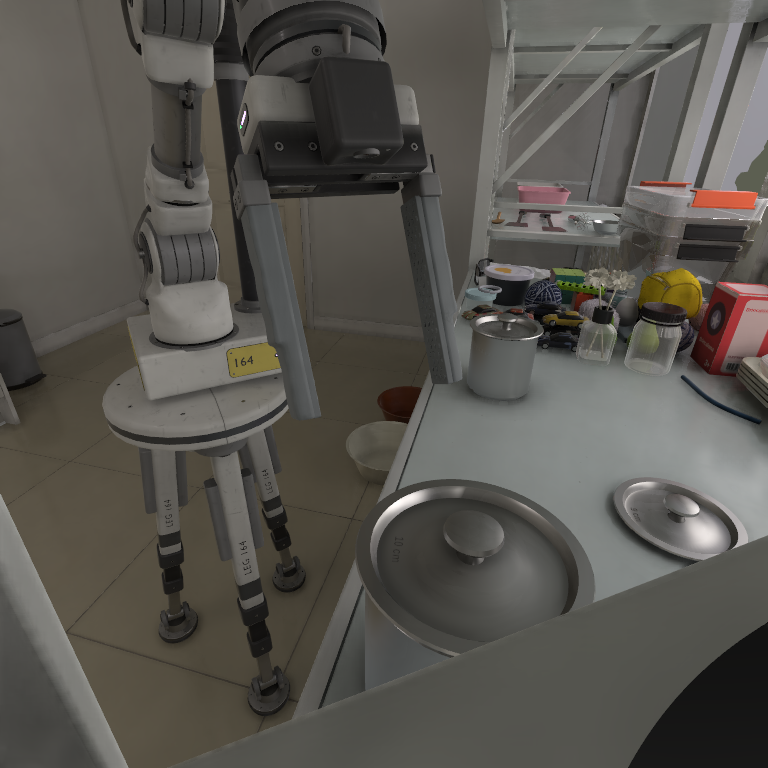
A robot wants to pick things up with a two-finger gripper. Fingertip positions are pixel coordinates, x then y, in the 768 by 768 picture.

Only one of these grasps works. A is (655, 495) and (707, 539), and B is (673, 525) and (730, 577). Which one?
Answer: A

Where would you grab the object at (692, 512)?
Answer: [[645, 503], [709, 531]]

